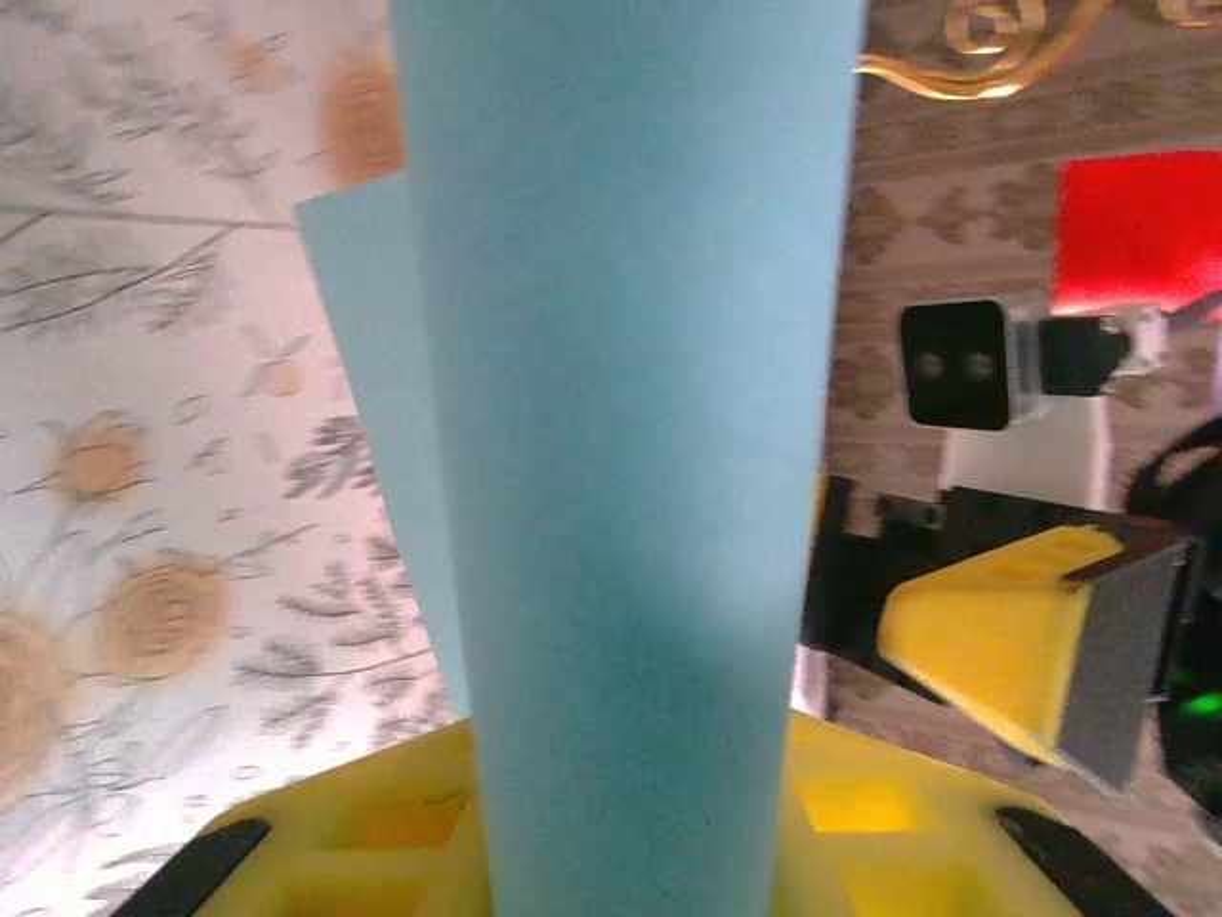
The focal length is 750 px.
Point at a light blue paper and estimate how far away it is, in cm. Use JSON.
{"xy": [631, 163], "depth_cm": 3.5}
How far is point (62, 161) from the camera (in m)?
0.149
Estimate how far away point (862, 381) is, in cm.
69.0
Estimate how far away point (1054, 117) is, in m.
0.585
